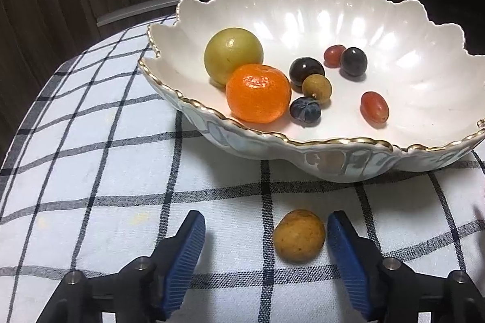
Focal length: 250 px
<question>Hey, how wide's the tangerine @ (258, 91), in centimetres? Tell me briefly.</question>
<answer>4.2 cm wide.</answer>
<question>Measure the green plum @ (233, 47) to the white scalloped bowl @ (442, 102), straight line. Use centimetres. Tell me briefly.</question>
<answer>I get 17.5 cm.</answer>
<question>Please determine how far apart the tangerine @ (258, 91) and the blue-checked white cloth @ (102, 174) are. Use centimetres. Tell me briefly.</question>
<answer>They're about 12.8 cm apart.</answer>
